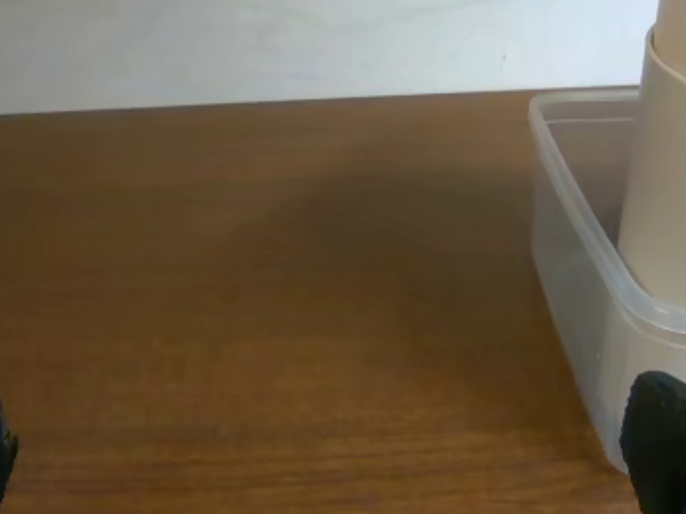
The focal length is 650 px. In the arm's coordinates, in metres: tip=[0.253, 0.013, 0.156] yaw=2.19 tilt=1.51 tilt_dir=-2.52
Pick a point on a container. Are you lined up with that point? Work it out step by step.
Container: pixel (581, 300)
Where the gripper would land if lowered vertically: below the picture
Gap right in the picture ≈ 0.106 m
Gap up in the picture ≈ 0.149 m
Picture right, in the arm's axes = (cos(yaw), sin(yaw)) = (cos(2.19), sin(2.19)) = (-0.580, 0.814)
Picture up, in the arm's axes = (-sin(yaw), cos(yaw)) = (-0.814, -0.580)
Move = gap right × picture right + gap up × picture up = 0.106 × (-0.580, 0.814) + 0.149 × (-0.814, -0.580) = (-0.183, 0.000) m
Goal = tip + move = (0.253, 0.013) + (-0.183, 0.000) = (0.070, 0.013) m
Distance to move = √((-0.183)² + 0.000²) = 0.183 m
Lined up (within 0.02 m)? 0.183 ≥ 0.02, so no
